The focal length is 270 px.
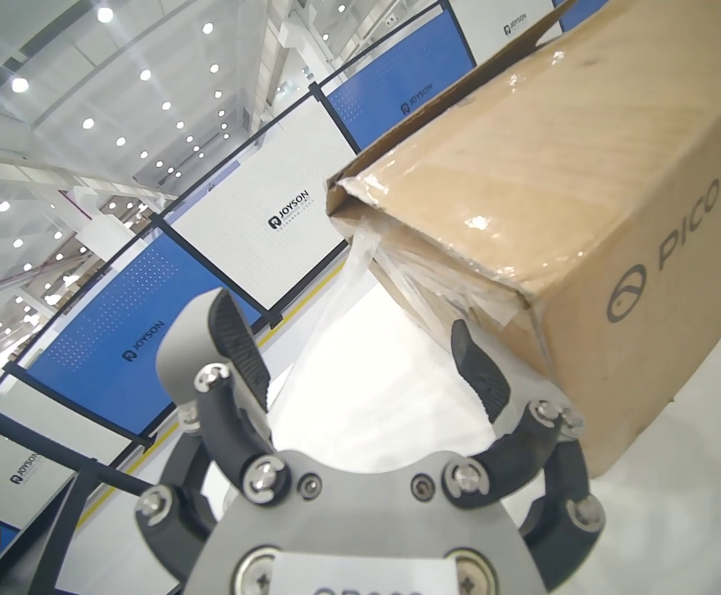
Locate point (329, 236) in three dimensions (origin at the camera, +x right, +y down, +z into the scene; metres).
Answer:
(-0.337, -0.544, 2.399)

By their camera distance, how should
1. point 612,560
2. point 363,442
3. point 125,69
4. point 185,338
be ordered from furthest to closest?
point 125,69
point 363,442
point 612,560
point 185,338

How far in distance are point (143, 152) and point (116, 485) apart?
499.9cm

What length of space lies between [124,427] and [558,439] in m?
2.98

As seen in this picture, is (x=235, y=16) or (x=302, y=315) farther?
(x=235, y=16)

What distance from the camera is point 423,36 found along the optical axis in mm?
2219

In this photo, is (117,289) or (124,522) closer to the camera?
(124,522)

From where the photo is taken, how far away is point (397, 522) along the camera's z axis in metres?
0.05

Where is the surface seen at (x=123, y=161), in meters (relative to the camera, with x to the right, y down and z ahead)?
(-3.502, -1.947, 3.623)

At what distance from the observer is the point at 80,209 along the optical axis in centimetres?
308.5

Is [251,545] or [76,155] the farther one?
[76,155]

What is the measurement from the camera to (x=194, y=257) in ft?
6.47

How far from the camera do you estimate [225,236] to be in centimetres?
203.0

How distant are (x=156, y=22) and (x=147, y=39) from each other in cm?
26.7

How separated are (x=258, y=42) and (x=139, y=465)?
230.39 inches

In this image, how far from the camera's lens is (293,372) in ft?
1.38

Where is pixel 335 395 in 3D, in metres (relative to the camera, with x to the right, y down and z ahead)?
(-0.039, 0.122, 0.333)

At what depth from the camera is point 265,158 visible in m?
2.00

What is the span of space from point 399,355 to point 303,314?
1894 millimetres

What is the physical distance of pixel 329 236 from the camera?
2404 mm

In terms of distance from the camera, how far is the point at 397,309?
374 mm

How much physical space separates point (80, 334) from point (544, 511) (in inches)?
105.81

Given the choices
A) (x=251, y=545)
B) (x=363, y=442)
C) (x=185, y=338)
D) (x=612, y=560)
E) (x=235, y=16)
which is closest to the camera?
(x=251, y=545)
